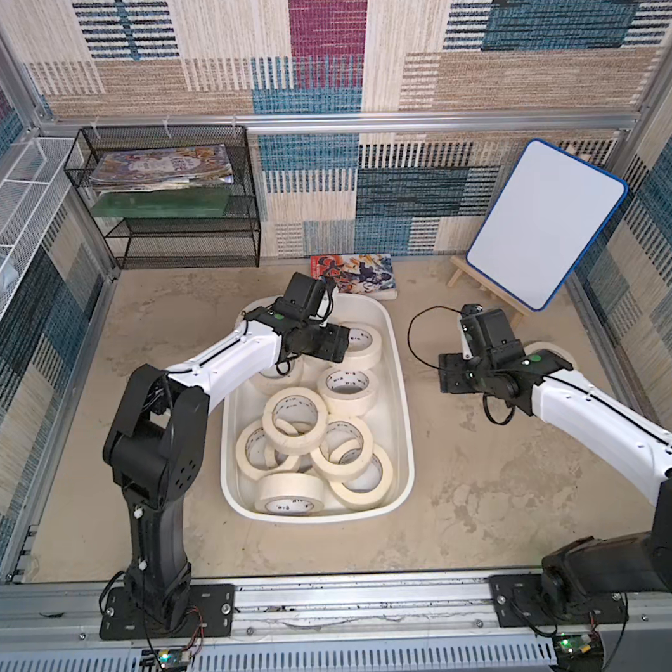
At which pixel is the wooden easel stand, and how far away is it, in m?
(461, 267), 1.116 m
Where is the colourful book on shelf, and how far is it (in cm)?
(196, 164), 87.8 cm
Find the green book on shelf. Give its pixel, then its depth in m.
(197, 201), 1.041 m
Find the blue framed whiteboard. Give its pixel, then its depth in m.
(550, 203), 0.877 m
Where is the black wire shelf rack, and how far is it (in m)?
(180, 191), 0.828 m
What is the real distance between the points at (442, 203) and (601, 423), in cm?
74.3
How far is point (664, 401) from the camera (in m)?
0.951
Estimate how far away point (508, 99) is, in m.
0.960
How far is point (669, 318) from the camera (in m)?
0.933
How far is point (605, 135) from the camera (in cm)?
102.3
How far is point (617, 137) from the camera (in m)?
1.022
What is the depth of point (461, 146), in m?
1.046
